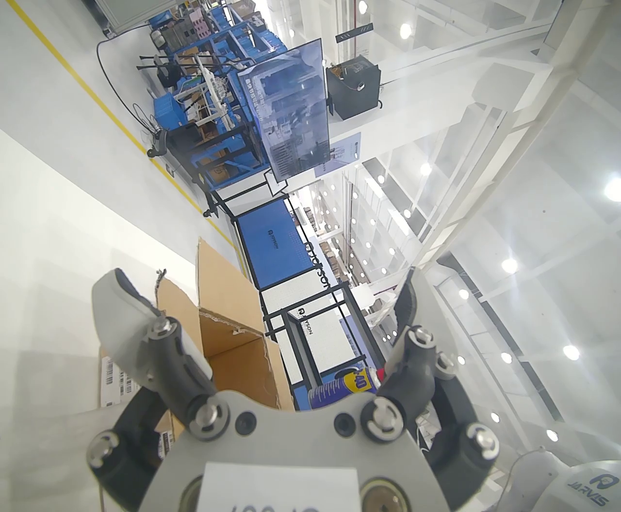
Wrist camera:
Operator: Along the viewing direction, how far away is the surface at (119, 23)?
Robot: 203.2 centimeters or so.
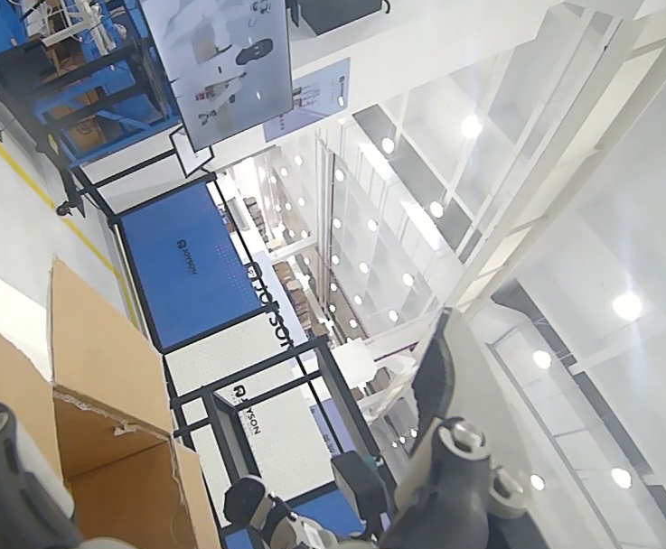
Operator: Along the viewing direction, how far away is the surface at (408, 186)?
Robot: 845.3 centimeters or so.
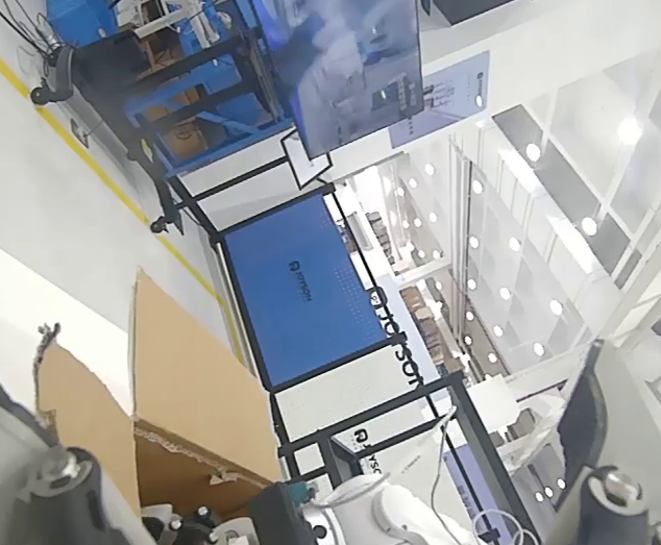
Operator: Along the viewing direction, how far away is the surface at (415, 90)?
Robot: 318.3 centimeters or so.
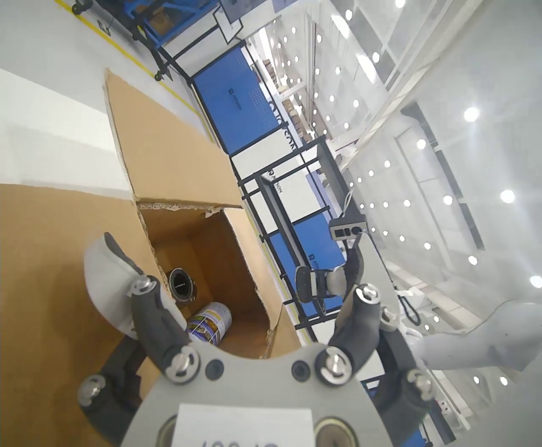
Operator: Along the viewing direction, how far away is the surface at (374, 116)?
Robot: 622.6 centimeters or so.
